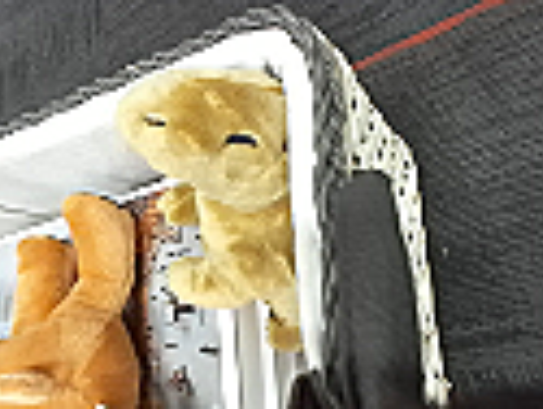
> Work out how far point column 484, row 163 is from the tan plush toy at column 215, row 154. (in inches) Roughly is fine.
8
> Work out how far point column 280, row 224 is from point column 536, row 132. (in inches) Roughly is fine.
8
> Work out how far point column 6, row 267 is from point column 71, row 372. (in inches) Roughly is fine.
8
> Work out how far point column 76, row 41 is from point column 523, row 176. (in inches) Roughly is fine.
23
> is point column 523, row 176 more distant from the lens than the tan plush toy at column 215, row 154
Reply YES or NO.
YES
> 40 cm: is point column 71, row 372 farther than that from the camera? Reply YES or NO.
NO
